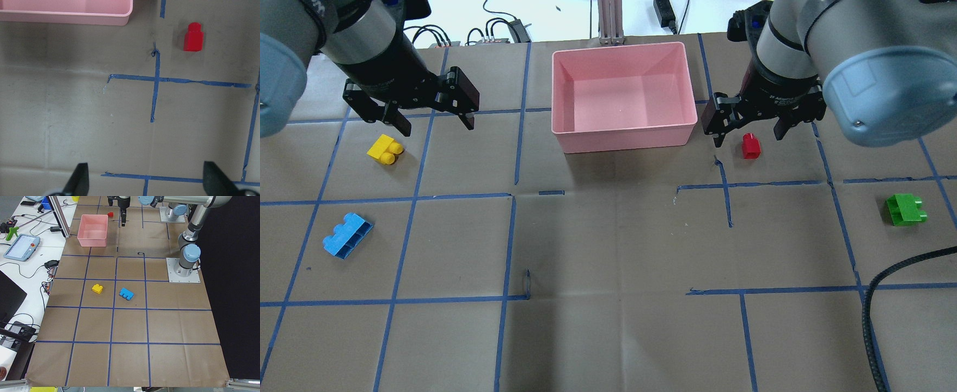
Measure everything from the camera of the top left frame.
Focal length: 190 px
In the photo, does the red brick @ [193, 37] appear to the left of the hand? Nope
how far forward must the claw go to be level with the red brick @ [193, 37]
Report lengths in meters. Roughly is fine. 0.25 meters
